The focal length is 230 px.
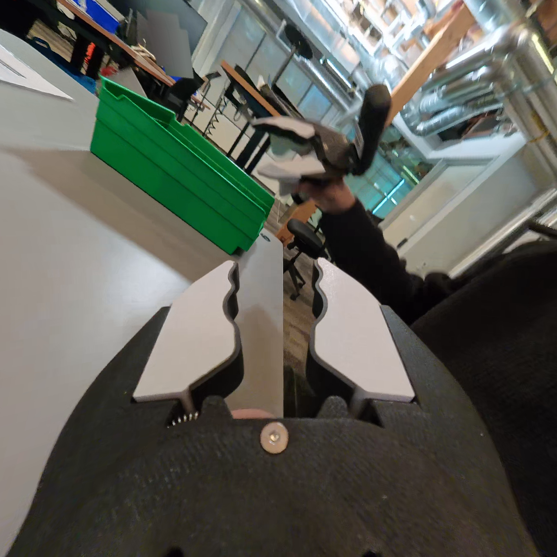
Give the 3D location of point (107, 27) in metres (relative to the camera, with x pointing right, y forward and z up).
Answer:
(-1.475, 2.019, 2.164)

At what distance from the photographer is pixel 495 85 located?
1.967 metres

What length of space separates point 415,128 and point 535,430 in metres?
4.469

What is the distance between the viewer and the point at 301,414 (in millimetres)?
288

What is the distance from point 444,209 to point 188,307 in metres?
3.419

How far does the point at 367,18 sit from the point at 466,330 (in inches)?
186.11

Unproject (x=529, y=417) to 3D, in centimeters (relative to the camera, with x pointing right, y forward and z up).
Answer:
(21.0, 19.5, -11.6)

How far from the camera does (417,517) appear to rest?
0.130 feet

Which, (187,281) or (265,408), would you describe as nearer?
(265,408)

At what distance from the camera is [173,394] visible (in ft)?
0.204

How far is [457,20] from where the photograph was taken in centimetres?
210.8

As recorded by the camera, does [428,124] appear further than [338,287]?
Yes

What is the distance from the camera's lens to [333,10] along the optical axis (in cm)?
327.0

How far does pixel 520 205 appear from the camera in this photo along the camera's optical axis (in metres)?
2.620

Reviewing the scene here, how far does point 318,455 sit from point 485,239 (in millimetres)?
3684

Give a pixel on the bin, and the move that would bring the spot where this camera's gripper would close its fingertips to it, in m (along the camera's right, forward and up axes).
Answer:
(175, 177), offset (-0.158, 0.216, 0.145)

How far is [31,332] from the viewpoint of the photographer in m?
0.147

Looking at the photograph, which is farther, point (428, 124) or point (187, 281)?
point (428, 124)
